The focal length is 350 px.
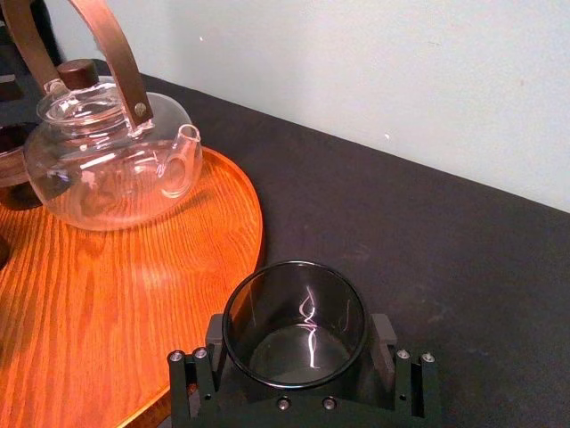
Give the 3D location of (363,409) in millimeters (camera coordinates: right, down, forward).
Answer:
(27, 66, 121)

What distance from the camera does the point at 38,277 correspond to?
0.895 ft

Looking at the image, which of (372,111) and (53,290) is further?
(372,111)

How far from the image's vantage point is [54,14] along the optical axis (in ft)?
2.604

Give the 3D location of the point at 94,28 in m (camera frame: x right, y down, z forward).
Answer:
(-0.121, -0.119, 0.218)

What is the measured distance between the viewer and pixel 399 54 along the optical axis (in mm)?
324

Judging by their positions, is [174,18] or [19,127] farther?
[174,18]

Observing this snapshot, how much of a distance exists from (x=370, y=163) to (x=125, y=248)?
0.249 m

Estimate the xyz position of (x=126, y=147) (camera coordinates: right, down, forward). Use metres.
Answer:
(-0.122, -0.055, 0.266)

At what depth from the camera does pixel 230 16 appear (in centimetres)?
43.2

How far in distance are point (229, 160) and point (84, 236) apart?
0.151 m

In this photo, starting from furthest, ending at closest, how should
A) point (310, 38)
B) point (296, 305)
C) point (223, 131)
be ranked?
point (223, 131) → point (310, 38) → point (296, 305)

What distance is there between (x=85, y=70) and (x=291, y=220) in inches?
7.88

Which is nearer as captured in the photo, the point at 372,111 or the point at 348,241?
the point at 348,241

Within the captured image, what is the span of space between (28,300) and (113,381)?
0.108 meters

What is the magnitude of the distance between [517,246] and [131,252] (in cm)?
30.5

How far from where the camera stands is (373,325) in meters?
0.170

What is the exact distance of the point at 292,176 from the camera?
0.360m

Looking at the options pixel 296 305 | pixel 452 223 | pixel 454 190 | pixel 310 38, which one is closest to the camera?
pixel 296 305

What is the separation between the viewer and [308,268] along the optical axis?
0.191m

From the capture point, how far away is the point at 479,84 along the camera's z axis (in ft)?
0.962

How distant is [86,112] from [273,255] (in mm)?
180

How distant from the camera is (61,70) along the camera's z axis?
0.858 feet
